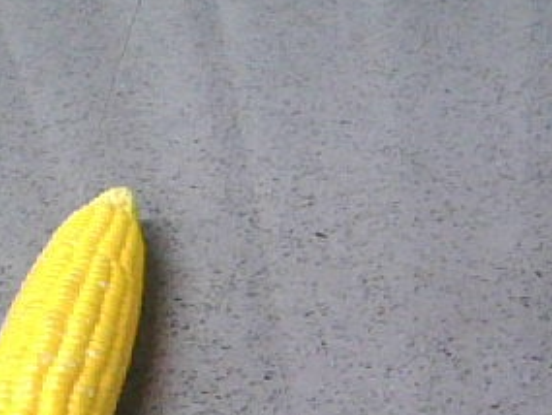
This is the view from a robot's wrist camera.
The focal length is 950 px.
Estimate how far from the lens point [347, 375] is. I need it in centimeters. Leave out the unit. Answer: 36.5
Point [368, 369] to point [469, 229], how far (centimeters)? Leave out the unit. Answer: 9.4
Please report the distance between the lens and point [368, 369]. I need it in centimeters. Leave out the unit. Answer: 36.6
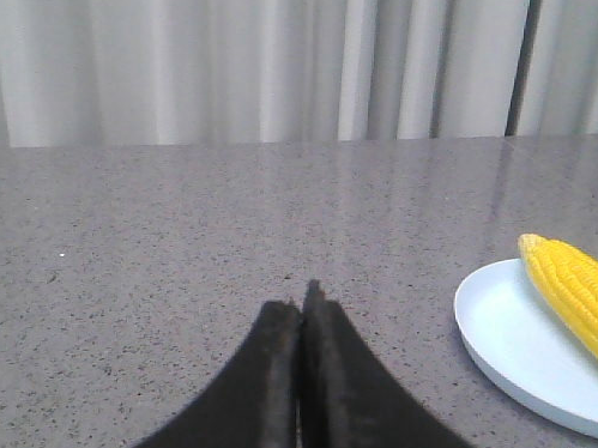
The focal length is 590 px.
Estimate how far from the lens point [26, 153] is. I need it in centimeters. Leave out the unit. Answer: 70.2
Point [26, 153] to point [559, 246], how far (centimeters)? Leave out the unit. Answer: 58.8
Please report the distance between the lens and point [418, 387]. I need it in centimeters. Leave out the unit. Answer: 36.0
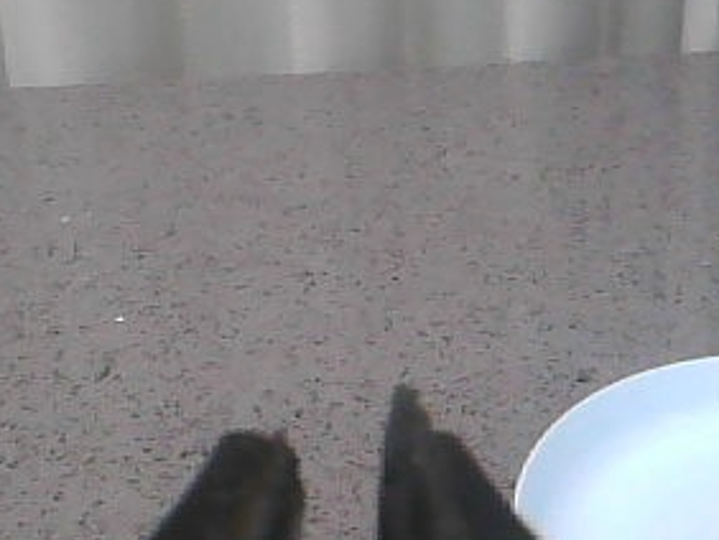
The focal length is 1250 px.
Estimate how far from the lens point [391, 324] is. I need it in centimeters. Leave out the unit. Answer: 50.1
Point [215, 375] to point [577, 329], how far (centimeters)? Leave out the unit. Answer: 14.2
Please report the distance between the lens and point [577, 329]. I need it in centimeters. Leave out the unit. Answer: 49.2
